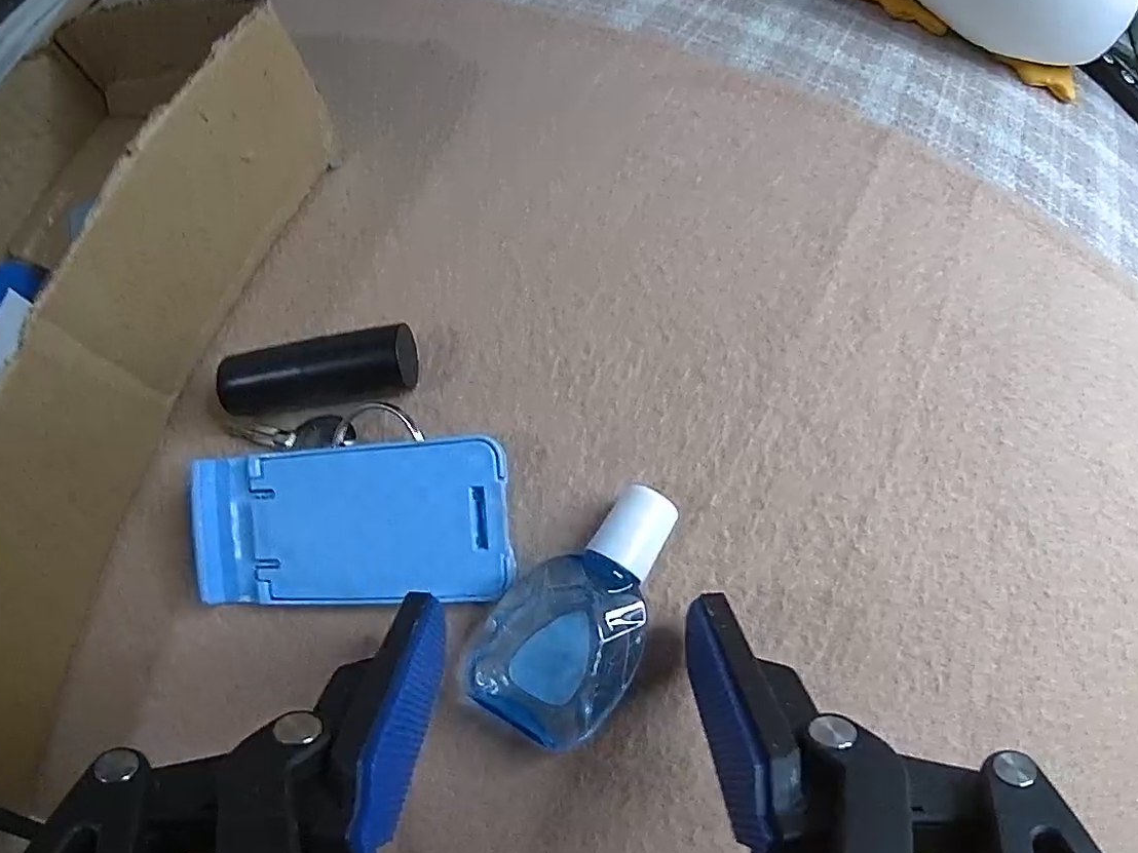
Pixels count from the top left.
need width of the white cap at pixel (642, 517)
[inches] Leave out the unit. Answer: 0.5
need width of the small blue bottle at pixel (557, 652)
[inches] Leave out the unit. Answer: 1.1
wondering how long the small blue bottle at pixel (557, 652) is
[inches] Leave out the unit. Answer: 2.2
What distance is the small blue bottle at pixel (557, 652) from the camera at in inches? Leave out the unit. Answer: 4.8
